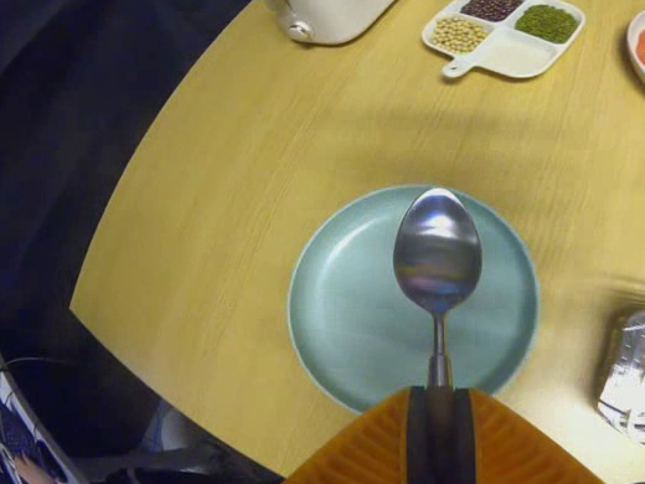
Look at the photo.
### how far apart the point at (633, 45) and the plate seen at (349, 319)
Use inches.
Approximately 16.5in.

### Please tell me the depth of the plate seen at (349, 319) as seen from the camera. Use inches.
It's about 13.0in away.

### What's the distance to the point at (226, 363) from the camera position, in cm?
37.9cm from the camera.

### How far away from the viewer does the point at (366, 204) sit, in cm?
The depth is 33.6cm.

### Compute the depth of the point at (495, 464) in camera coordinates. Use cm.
It's roughly 8.3cm from the lens.

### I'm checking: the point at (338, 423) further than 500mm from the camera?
no

